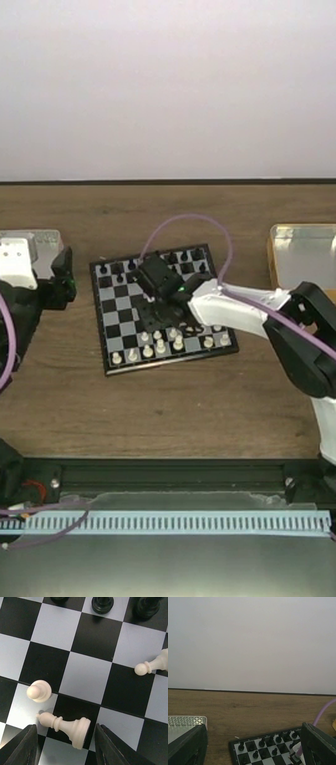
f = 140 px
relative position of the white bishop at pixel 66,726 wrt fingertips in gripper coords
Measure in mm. right by 0, then up by 6, then forward by 0
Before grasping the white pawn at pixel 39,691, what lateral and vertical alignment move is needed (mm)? left by 16, then up by 33
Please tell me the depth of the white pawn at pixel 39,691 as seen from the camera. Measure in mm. 81
